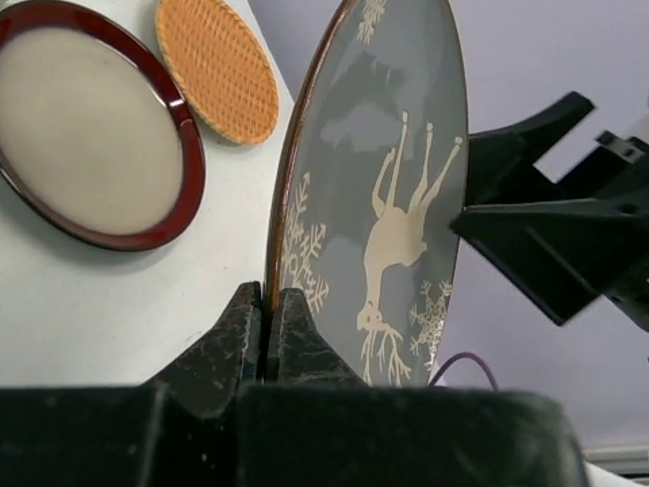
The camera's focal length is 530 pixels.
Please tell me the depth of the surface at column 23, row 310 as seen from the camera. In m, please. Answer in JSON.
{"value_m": 0.322}
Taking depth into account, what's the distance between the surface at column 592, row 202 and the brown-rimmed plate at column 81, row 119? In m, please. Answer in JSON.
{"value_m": 0.354}
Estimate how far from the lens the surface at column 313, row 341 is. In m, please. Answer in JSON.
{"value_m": 0.101}
